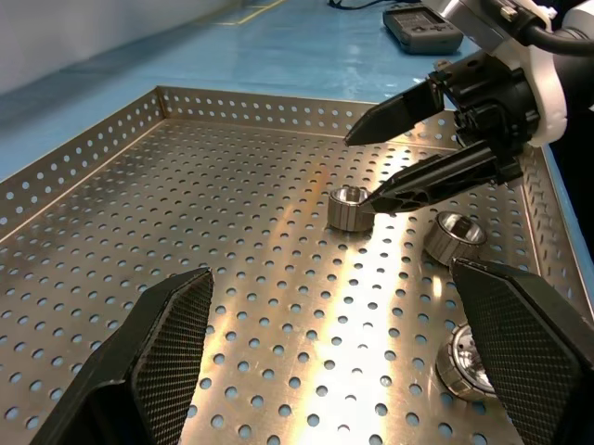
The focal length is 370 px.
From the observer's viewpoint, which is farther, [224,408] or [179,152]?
[179,152]

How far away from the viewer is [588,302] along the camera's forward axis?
0.632 feet

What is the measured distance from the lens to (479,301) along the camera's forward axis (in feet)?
0.30

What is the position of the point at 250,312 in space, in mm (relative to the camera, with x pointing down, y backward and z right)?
(54, -226, -30)

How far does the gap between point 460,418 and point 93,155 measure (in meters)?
0.38

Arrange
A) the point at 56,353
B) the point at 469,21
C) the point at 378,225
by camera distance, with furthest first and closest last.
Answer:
the point at 378,225 > the point at 56,353 > the point at 469,21

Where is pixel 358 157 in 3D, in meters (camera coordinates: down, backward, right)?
(-0.070, -0.367, 0.061)

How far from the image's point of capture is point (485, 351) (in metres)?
0.09

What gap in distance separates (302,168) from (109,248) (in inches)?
7.21

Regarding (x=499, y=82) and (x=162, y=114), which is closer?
(x=499, y=82)

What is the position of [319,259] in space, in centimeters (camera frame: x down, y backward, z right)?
(2.4, -26.0, 1.5)

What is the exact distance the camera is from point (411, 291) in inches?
9.25

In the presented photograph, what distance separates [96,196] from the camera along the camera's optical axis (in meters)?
0.33

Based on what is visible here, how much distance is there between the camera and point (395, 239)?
10.59 inches

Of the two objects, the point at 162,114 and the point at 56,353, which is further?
the point at 162,114

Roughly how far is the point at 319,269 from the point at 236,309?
0.06 meters

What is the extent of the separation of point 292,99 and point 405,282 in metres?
0.25

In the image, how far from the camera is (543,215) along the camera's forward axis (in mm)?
260

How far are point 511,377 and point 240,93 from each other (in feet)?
1.29

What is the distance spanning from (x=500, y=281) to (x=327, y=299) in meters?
0.16

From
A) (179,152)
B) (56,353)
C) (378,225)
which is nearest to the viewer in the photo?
(56,353)

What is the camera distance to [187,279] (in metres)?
0.09

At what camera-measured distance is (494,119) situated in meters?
0.20
